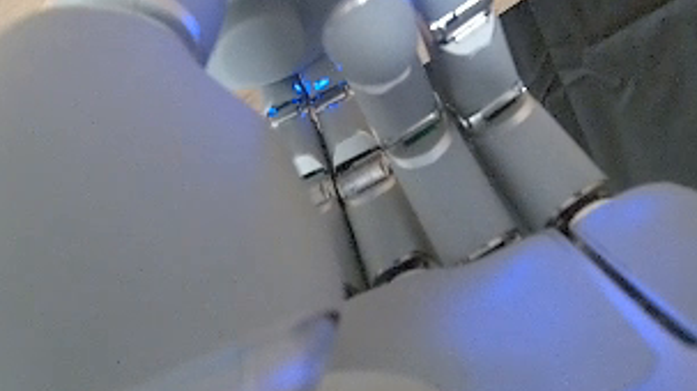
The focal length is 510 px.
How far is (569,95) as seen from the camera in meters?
0.449

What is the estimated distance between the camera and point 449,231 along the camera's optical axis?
0.367ft

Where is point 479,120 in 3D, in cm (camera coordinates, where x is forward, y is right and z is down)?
(11.8, 3.1, -1.6)

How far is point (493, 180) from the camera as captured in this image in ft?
0.376

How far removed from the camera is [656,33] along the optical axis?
1.303 ft

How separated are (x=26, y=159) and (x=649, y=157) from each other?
0.457 metres

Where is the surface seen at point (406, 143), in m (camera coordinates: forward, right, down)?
(0.121, 0.014, -0.012)

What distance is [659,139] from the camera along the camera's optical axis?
405 mm

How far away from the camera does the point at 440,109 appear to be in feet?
0.396

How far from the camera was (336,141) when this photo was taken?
5.59 inches

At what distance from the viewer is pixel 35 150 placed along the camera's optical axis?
2.08 inches

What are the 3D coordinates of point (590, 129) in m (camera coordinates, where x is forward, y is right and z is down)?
(0.441, 0.216, -0.054)

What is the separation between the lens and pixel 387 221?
4.96 inches
